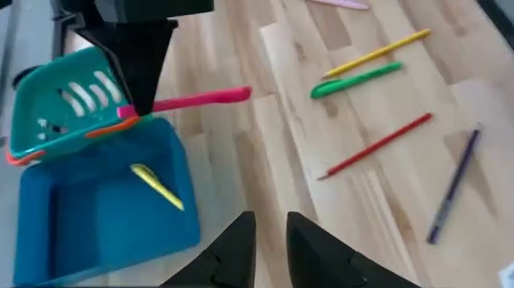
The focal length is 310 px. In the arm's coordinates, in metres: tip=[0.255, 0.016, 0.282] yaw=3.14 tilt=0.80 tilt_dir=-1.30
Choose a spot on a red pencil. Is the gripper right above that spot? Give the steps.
Red pencil: pixel (385, 141)
Going straight down, the gripper lands at: (323, 284)
Gap right in the image ≈ 0.102 m
Gap up in the image ≈ 0.181 m
Image right, in the arm's axes = (cos(yaw), sin(yaw)) = (cos(3.14), sin(3.14)) = (-1.000, 0.002)
Image up, in the arm's axes = (-sin(yaw), cos(yaw)) = (-0.002, -1.000)
Move = gap right * image right + gap up * image up = 0.102 * (-1.000, 0.002) + 0.181 * (-0.002, -1.000) = (-0.102, -0.181) m
Target = tip + move = (0.255, 0.016) + (-0.102, -0.181) = (0.153, -0.165) m
Distance to move = sqrt((-0.102)^2 + (-0.181)^2) = 0.208 m
Lined up (within 0.02 m)? 0.208 >= 0.02, so no
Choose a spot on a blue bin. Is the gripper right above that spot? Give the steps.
Blue bin: pixel (100, 224)
Going straight down, the gripper lands at: (323, 284)
Gap right in the image ≈ -0.330 m
Gap up in the image ≈ 0.092 m
Image right, in the arm's axes = (cos(yaw), sin(yaw)) = (cos(3.14), sin(3.14)) = (-1.000, 0.002)
Image up, in the arm's axes = (-sin(yaw), cos(yaw)) = (-0.002, -1.000)
Move = gap right * image right + gap up * image up = -0.330 * (-1.000, 0.002) + 0.092 * (-0.002, -1.000) = (0.330, -0.093) m
Target = tip + move = (0.255, 0.016) + (0.330, -0.093) = (0.585, -0.077) m
Distance to move = sqrt(0.330^2 + (-0.093)^2) = 0.343 m
Lined up (within 0.02 m)? 0.343 >= 0.02, so no
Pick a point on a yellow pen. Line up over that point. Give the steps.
Yellow pen: pixel (141, 170)
Going straight down, the gripper lands at: (323, 284)
Gap right in the image ≈ -0.262 m
Gap up in the image ≈ 0.173 m
Image right, in the arm's axes = (cos(yaw), sin(yaw)) = (cos(3.14), sin(3.14)) = (-1.000, 0.002)
Image up, in the arm's axes = (-sin(yaw), cos(yaw)) = (-0.002, -1.000)
Move = gap right * image right + gap up * image up = -0.262 * (-1.000, 0.002) + 0.173 * (-0.002, -1.000) = (0.262, -0.174) m
Target = tip + move = (0.255, 0.016) + (0.262, -0.174) = (0.517, -0.158) m
Distance to move = sqrt(0.262^2 + (-0.174)^2) = 0.315 m
Lined up before moving (within 0.02 m)? 0.315 >= 0.02, so no
